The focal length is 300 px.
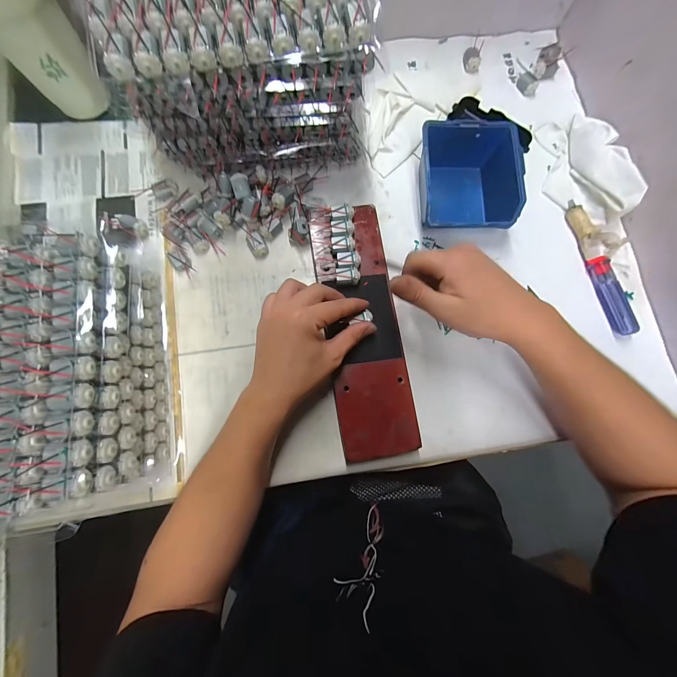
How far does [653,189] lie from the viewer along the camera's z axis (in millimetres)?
362

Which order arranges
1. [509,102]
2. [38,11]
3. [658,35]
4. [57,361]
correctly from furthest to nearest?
[509,102] → [658,35] → [38,11] → [57,361]

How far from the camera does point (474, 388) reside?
0.358 meters

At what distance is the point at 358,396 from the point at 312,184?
0.282m

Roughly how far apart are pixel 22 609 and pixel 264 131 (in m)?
0.581

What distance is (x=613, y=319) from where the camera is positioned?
369 millimetres

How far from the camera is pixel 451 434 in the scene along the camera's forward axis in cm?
34.6

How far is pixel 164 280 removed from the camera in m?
0.363

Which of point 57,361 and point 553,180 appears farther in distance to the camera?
point 553,180

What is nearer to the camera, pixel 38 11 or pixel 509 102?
pixel 38 11

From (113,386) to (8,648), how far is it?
0.305 m

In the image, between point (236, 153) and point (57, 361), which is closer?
point (57, 361)

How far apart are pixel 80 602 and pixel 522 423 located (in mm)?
589

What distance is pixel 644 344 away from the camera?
0.385m

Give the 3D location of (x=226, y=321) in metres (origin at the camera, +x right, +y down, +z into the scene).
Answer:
(-0.136, -0.021, 0.361)

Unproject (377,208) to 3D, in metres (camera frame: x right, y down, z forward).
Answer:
(0.052, -0.173, 0.395)

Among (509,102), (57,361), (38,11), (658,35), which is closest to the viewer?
(57,361)

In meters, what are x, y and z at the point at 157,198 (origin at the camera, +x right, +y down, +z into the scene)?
(-0.228, -0.177, 0.375)

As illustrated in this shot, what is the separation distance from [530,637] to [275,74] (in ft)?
2.155

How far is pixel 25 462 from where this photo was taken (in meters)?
0.223

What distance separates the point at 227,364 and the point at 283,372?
0.122 metres

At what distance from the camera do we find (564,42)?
0.436 metres

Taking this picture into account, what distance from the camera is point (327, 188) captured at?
39.7cm
